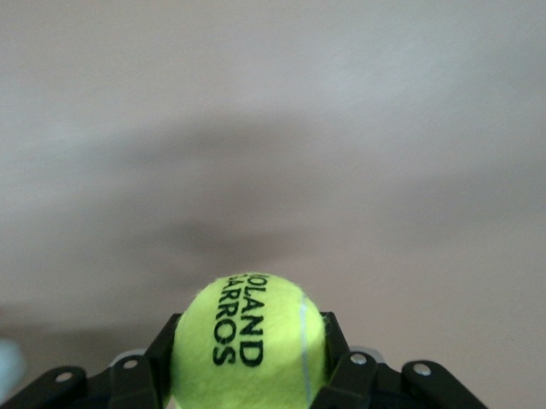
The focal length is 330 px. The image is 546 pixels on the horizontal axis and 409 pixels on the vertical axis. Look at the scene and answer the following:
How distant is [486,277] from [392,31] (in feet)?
0.768

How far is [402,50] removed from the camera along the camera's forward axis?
0.255 metres

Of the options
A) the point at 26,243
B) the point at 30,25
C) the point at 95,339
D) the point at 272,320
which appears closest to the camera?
the point at 272,320

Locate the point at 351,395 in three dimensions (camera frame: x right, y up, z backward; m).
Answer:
(0.020, -0.051, -0.087)

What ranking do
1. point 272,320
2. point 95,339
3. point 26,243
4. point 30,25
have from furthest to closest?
point 95,339 > point 26,243 > point 30,25 > point 272,320

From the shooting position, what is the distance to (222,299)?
128mm

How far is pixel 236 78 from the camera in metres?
0.267

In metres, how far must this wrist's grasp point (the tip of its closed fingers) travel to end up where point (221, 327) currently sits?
0.051

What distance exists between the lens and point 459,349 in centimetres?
32.8

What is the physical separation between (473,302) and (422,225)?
9.8 centimetres

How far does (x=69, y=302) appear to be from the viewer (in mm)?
334

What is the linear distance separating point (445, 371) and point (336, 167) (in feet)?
0.654

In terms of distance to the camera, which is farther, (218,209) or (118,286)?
(118,286)

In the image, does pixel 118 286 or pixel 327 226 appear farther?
pixel 118 286

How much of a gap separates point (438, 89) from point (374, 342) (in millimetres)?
243

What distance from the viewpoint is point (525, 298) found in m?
0.309

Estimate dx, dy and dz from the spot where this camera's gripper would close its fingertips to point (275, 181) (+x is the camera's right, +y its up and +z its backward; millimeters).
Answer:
(11, 81, -126)

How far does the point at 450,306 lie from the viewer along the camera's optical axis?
0.315m

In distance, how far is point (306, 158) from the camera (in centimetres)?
28.2

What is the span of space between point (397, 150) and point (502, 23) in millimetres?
118

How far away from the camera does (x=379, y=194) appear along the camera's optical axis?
288 millimetres

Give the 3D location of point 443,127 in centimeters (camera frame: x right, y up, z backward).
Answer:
(13.8, 6.5, -27.0)

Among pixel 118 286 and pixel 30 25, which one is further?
pixel 118 286

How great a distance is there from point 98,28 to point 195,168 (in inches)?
5.25

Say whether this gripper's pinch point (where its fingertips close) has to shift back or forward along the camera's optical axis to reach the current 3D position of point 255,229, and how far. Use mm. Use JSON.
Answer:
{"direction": "forward", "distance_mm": 139}

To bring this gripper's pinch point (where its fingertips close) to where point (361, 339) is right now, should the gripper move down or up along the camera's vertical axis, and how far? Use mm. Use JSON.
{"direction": "down", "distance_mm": 75}

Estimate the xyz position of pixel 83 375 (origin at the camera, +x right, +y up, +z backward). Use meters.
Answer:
(-0.065, -0.058, -0.112)
